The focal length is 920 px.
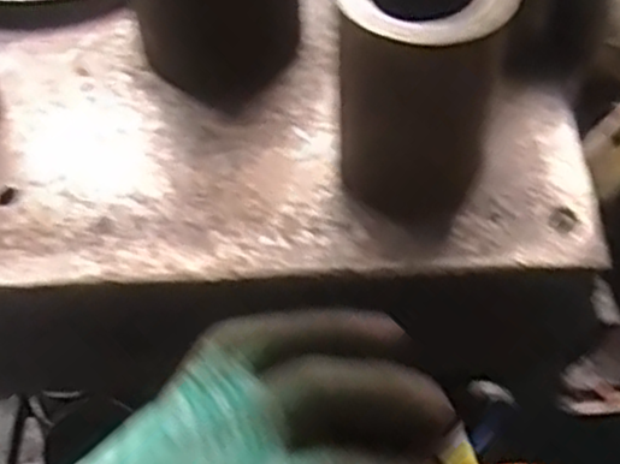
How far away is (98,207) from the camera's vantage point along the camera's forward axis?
0.540m

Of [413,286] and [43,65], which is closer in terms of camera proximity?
[413,286]

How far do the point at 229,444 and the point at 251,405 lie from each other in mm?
16

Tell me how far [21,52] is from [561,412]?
0.453 metres

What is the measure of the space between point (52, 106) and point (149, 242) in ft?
0.465

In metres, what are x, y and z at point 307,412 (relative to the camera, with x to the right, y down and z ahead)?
(-0.001, 0.067, 0.349)

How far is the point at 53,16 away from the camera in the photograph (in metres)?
0.634

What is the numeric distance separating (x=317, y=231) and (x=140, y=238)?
101 millimetres

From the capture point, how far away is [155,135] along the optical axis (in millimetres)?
574

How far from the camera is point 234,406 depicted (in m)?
0.351

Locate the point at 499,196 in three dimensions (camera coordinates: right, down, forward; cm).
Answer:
(11.1, -2.1, 53.8)

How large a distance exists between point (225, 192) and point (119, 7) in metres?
0.187

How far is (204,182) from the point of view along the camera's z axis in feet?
1.806

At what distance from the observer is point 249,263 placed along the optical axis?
0.514 meters

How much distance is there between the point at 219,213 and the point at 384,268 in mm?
101

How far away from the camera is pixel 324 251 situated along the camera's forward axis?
51.7cm

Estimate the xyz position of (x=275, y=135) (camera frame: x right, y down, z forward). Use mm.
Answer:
(-22, -61, 576)

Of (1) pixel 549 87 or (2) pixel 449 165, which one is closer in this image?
(2) pixel 449 165

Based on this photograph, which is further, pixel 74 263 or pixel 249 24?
pixel 249 24

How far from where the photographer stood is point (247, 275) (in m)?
0.516

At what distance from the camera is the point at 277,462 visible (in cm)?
33.9
